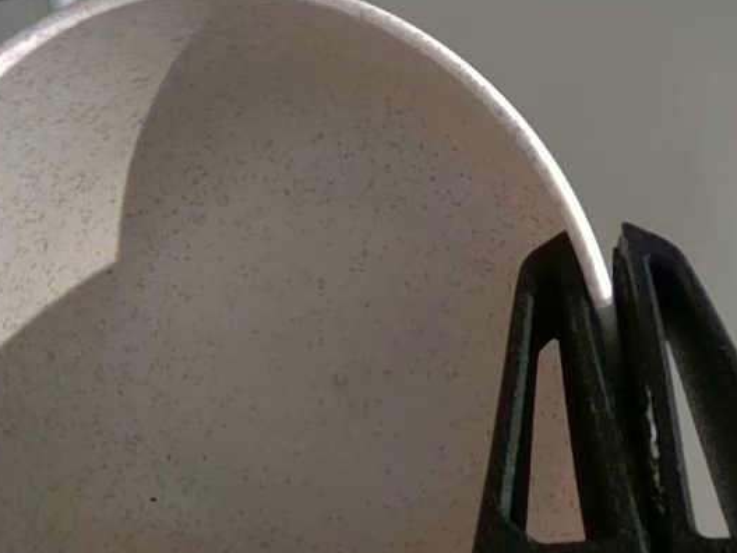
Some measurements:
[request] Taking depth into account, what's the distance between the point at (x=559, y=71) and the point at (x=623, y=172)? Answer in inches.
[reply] About 1.5 in apart.
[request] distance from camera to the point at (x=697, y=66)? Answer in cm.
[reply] The point at (x=697, y=66) sits about 26.6 cm away.
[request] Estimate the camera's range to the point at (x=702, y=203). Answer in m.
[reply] Somewhere near 0.274 m.
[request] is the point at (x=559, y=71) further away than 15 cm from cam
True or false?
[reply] true
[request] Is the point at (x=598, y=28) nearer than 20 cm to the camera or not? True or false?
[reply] false
